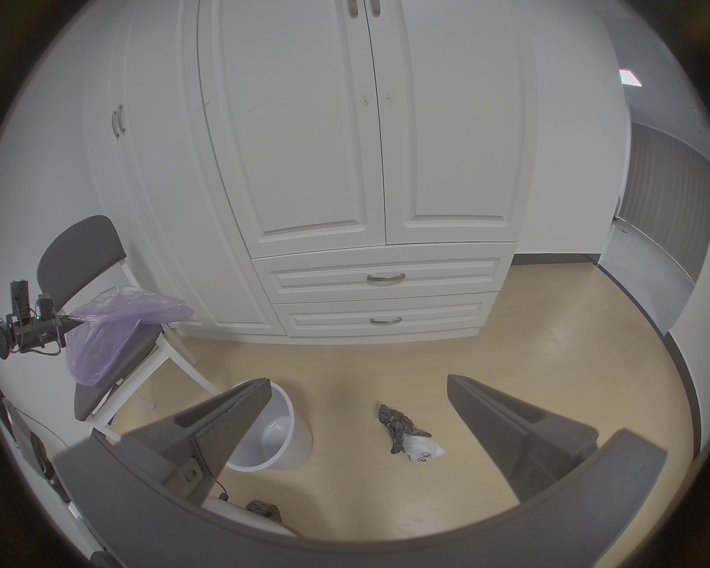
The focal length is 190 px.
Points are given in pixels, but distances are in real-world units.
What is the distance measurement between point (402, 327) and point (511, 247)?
0.45m

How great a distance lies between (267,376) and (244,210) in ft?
2.04

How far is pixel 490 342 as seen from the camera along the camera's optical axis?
2.268 ft

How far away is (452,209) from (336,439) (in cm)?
73.5

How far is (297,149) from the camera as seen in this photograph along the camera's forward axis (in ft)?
1.18

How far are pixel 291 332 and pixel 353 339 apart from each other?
0.25 m

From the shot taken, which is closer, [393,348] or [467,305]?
[467,305]

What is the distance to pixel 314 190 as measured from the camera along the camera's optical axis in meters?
0.42

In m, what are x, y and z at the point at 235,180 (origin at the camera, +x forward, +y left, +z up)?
(0.395, 0.297, 0.259)

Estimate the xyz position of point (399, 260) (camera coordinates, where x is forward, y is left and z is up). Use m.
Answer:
(0.512, -0.123, 0.067)

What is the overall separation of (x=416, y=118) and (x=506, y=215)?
0.34 m

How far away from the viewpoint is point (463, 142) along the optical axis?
32.6 cm

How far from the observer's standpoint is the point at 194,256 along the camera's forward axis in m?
0.54

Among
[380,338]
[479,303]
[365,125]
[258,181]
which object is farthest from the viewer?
[380,338]

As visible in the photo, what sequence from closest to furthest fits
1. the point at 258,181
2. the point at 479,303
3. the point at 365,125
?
1. the point at 365,125
2. the point at 258,181
3. the point at 479,303

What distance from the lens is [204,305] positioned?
685mm

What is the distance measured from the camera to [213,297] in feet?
2.13

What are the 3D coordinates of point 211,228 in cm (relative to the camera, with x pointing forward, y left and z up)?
(47.4, 42.0, 16.6)

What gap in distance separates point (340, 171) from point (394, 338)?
610 mm

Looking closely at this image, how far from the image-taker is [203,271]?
57.5cm

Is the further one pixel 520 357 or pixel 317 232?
pixel 520 357

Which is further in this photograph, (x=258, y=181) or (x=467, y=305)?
(x=467, y=305)

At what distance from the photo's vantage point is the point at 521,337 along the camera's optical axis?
2.208ft
